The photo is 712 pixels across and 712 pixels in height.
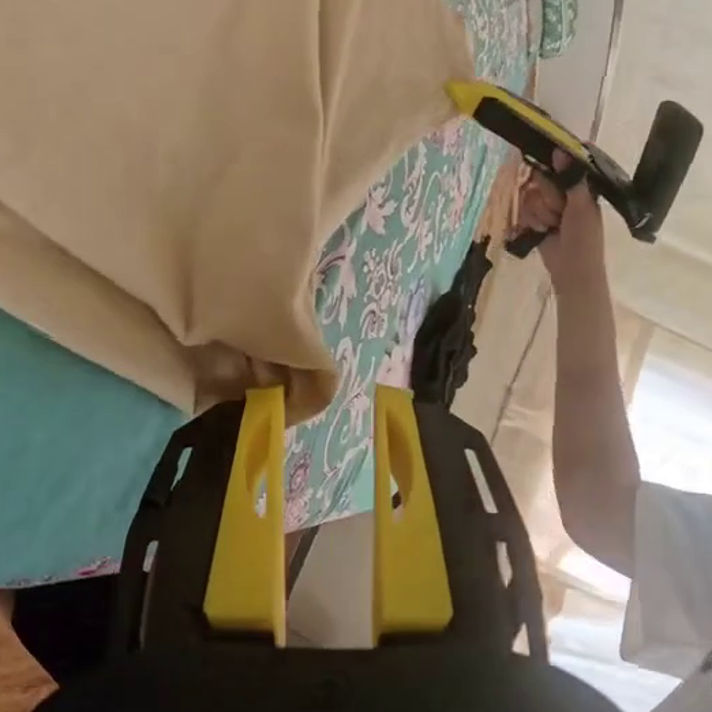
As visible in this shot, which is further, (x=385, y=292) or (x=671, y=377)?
(x=671, y=377)

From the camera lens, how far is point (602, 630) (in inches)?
48.58

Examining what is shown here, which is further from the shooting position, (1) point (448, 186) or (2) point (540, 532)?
(2) point (540, 532)

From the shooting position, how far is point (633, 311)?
159.4 cm

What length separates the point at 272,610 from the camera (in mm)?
58

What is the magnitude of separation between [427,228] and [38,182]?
43.7cm

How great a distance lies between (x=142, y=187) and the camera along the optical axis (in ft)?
0.331

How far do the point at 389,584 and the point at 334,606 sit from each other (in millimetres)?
1908

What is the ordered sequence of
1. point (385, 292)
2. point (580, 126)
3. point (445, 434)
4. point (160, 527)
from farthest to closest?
point (580, 126)
point (385, 292)
point (445, 434)
point (160, 527)

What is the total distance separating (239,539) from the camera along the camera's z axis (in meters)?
0.070

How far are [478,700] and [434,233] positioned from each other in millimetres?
516

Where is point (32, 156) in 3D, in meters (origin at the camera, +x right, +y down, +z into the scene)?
(-0.078, -0.052, 0.067)

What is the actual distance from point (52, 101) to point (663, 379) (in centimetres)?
206.8

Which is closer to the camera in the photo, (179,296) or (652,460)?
(179,296)

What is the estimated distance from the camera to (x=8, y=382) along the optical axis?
0.270 feet

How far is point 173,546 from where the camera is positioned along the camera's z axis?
0.067 m

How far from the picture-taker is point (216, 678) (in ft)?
0.136

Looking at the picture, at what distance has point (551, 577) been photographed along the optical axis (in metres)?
1.369

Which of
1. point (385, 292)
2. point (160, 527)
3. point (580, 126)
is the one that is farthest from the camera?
point (580, 126)

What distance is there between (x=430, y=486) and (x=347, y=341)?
245mm

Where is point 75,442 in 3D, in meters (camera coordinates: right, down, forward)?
(-0.095, 0.027, 0.107)

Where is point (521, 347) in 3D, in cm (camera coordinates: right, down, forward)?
(74.7, -5.0, 165.6)

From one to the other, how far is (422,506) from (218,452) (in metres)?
0.051
